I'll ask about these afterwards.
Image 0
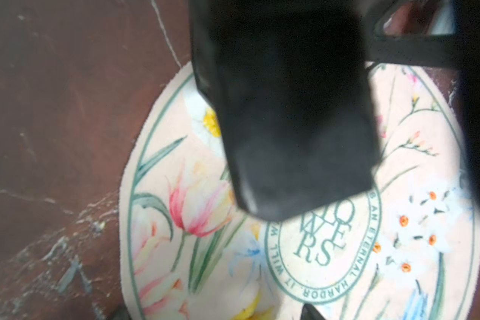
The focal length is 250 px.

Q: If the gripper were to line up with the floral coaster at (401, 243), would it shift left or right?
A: right
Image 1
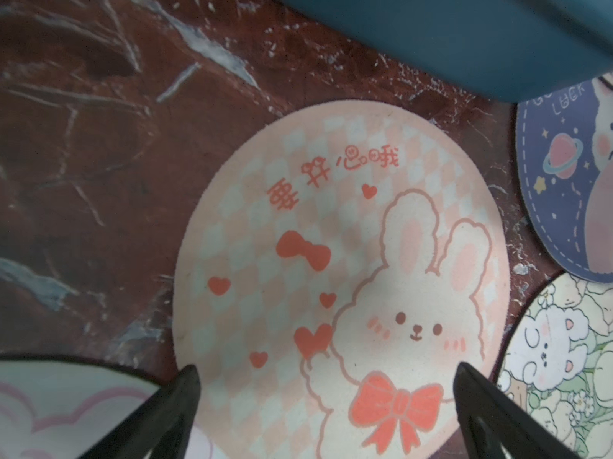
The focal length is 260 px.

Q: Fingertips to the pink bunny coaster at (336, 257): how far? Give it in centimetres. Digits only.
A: 4.6
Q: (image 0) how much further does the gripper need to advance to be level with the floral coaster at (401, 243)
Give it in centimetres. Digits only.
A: 3.3
